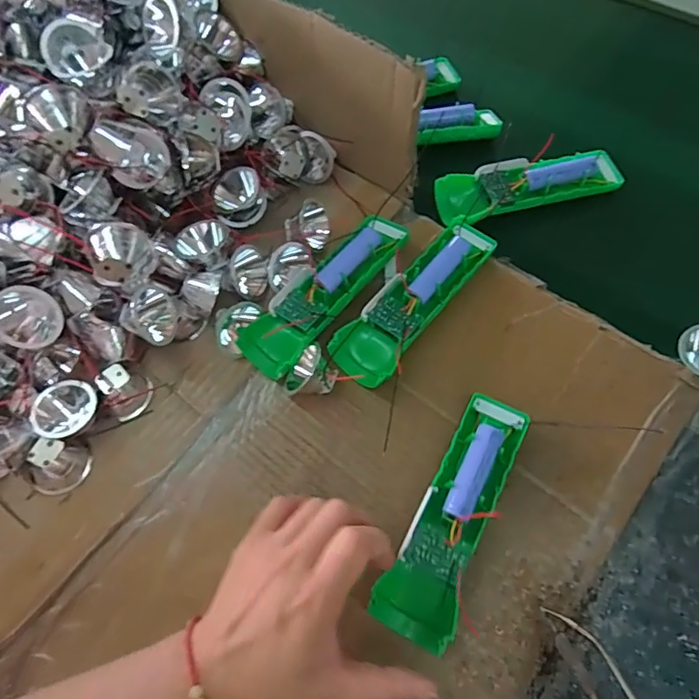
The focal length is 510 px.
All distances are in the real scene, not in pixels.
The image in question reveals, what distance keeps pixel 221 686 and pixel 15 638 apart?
0.159 m

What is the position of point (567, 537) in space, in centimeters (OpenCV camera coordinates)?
(14.3, 12.3, 33.1)

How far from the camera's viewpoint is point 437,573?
0.306 m

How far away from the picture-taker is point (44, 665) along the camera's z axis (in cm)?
31.4

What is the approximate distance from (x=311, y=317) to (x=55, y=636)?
26.8 centimetres

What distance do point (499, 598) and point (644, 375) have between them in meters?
0.187

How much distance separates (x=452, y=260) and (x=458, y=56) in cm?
58.8

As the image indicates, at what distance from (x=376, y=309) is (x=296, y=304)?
2.41 inches

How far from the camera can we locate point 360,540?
0.849 ft

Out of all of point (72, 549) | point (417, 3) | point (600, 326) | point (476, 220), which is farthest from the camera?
point (417, 3)

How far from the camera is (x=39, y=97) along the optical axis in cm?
32.5

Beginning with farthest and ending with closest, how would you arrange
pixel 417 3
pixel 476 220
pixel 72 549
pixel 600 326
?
pixel 417 3 → pixel 476 220 → pixel 600 326 → pixel 72 549

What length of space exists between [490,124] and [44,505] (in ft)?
1.569

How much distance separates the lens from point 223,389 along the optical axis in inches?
15.12

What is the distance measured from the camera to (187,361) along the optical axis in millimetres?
396

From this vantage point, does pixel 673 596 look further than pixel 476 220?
No

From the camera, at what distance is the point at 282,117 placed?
16.90 inches

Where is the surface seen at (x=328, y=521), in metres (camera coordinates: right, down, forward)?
(-0.011, 0.093, 0.273)

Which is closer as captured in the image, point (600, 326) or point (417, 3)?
point (600, 326)

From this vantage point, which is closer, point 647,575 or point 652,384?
point 647,575

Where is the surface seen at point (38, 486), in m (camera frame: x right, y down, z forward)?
(-0.218, 0.096, 0.355)

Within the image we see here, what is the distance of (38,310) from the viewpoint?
36.7cm

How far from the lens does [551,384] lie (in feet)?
1.225
